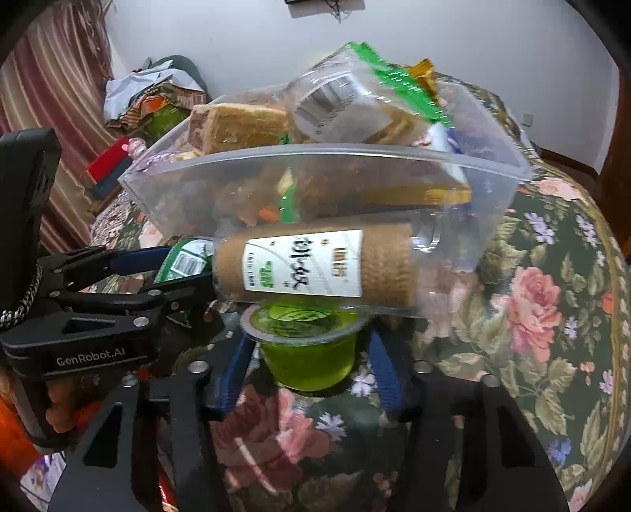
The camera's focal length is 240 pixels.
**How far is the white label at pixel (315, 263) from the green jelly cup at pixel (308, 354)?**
0.035 m

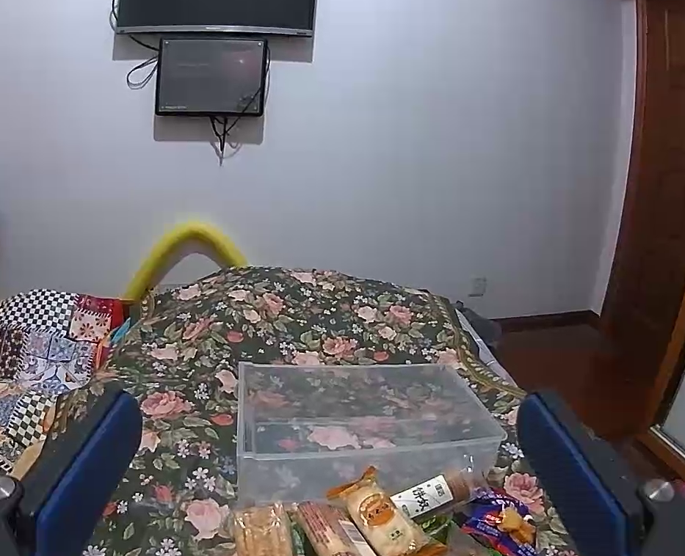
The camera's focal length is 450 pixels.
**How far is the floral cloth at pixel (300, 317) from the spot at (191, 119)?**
1.054 m

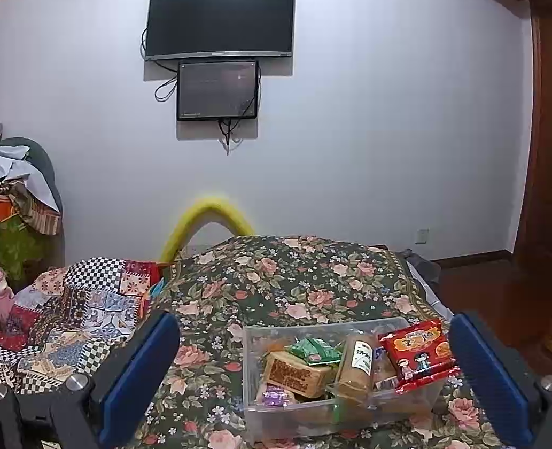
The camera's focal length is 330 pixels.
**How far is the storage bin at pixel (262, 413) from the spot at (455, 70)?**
2.051 m

